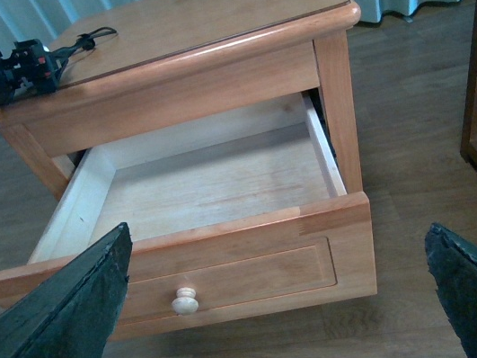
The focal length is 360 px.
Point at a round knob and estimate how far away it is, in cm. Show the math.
Location: (185, 304)
Edge pixels: (185, 288), (185, 314)
Apparent size = 314 - 288 = 26 px
Actual size ≈ 2.3 cm
Depth = focal length · actual size / apparent size = 360 · 2.3 / 26 = 31.8 cm
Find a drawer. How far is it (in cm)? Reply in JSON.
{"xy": [237, 209], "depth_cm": 46.5}
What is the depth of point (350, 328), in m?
0.59
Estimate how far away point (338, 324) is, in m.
0.60
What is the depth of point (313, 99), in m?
0.49
